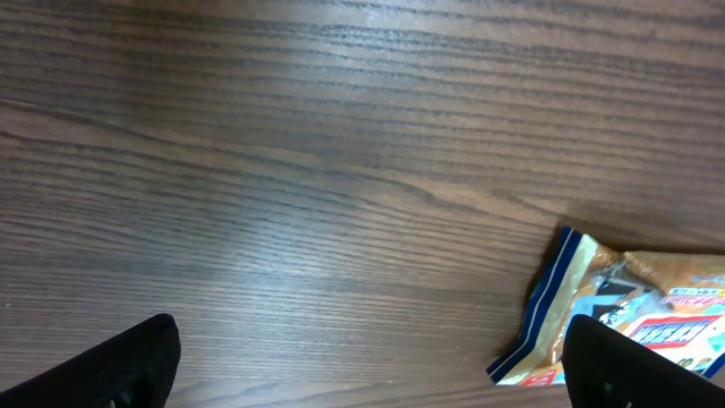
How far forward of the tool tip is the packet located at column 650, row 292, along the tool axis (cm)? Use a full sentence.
Looking down the gripper's axis, the fingertips are behind the packet located at column 650, row 292 by 12.6cm.
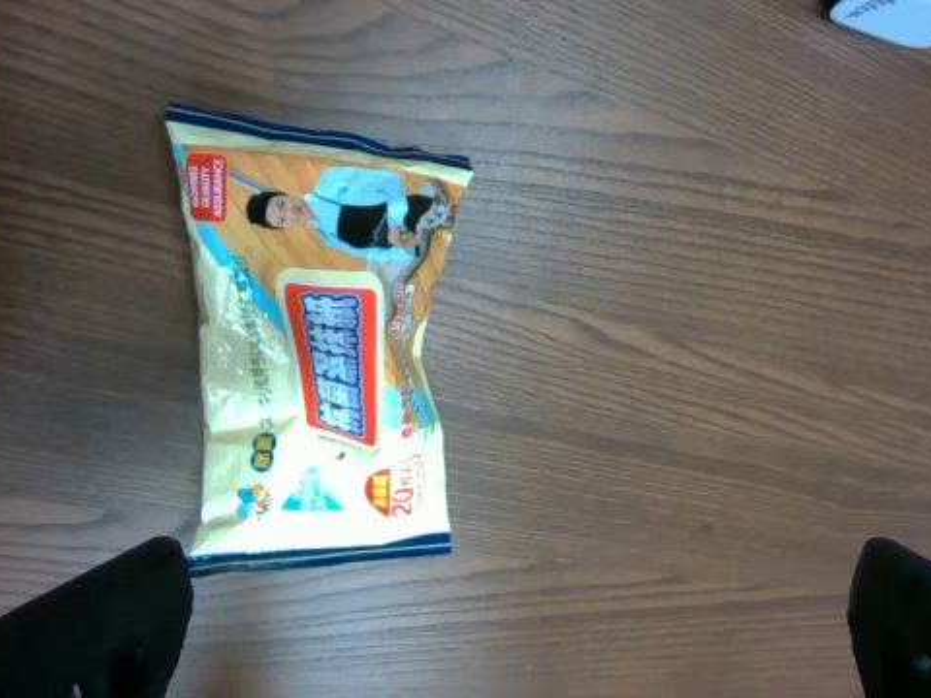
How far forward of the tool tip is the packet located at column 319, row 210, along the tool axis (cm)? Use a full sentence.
Looking down the gripper's axis, the fingertips are behind the packet located at column 319, row 210 by 20.7cm.
